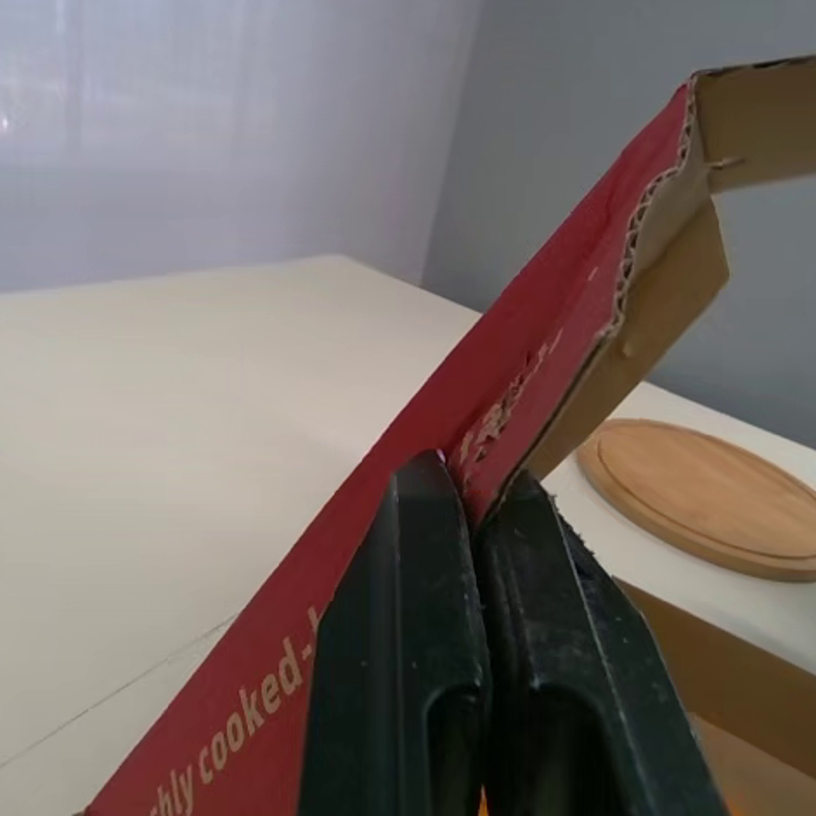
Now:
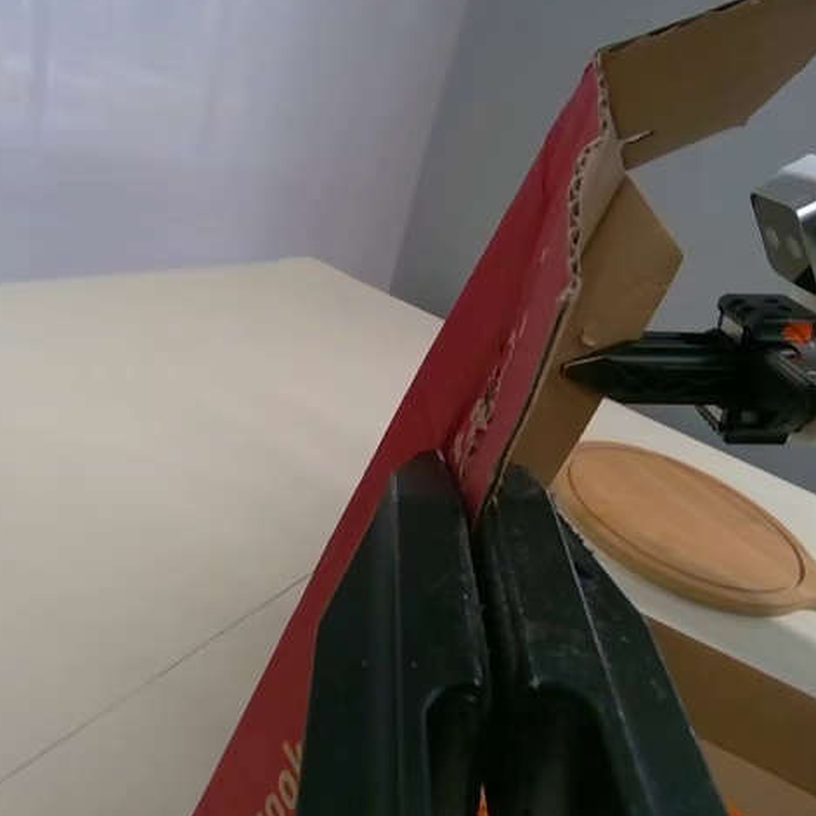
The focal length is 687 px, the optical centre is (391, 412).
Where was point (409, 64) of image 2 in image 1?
[427, 60]
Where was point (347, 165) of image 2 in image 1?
[370, 163]
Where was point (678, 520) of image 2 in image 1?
[710, 492]
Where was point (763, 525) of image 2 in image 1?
[798, 495]
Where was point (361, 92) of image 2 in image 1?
[380, 91]
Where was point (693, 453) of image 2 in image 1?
[727, 428]
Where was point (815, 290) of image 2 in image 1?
moved
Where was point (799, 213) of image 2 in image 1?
moved
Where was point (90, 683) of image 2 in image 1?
[147, 650]
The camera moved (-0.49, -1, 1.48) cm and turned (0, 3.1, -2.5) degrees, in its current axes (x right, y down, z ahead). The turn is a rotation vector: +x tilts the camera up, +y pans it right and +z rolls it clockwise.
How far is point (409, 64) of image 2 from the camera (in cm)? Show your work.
Match in image 1: (427, 60)
Lens distortion: small
Without the rotation = (427, 60) rotated by (0, -3.1, 2.5) degrees = (405, 62)
Parallax in x = 405 - 409 = -4 px, too small to triangulate
Depth by eye ≈ 86.9 cm
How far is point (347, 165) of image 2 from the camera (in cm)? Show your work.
Match in image 1: (370, 163)
Lens distortion: small
Without the rotation = (370, 163) rotated by (0, -3.1, 2.5) degrees = (344, 161)
Parallax in y = 161 - 165 = -4 px, too small to triangulate
Depth by eye ≈ 86.3 cm
